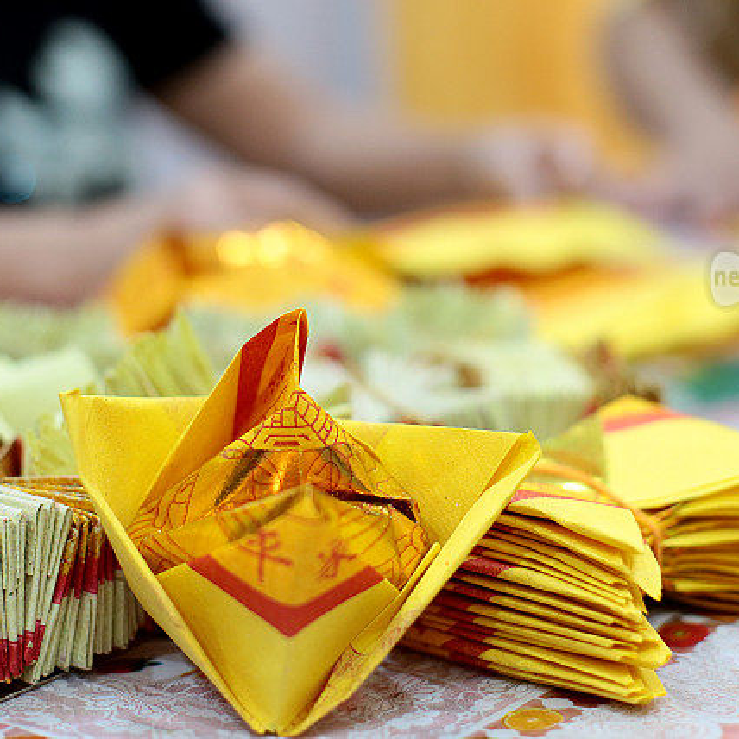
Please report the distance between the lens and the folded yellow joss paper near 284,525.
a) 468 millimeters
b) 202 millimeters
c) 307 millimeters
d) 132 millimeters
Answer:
a)
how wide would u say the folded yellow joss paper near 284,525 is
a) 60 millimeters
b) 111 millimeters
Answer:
b)
